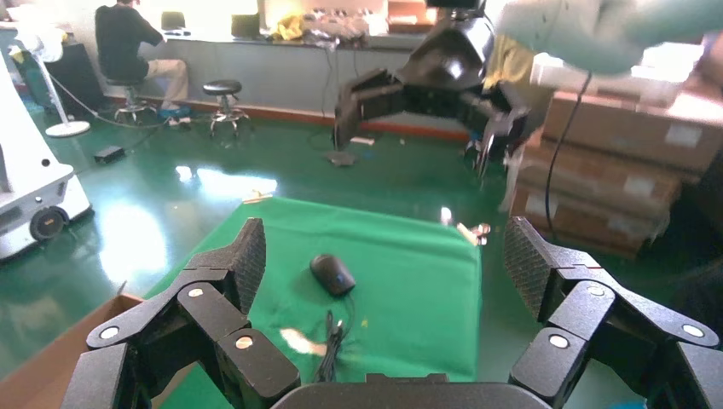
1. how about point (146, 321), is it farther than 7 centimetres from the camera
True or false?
True
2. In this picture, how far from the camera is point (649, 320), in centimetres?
9.3 centimetres
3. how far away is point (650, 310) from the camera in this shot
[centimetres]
9.7 centimetres
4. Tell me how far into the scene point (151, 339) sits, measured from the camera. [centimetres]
9.3 centimetres
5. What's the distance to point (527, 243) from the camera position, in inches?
5.3 inches
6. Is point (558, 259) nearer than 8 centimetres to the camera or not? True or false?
False
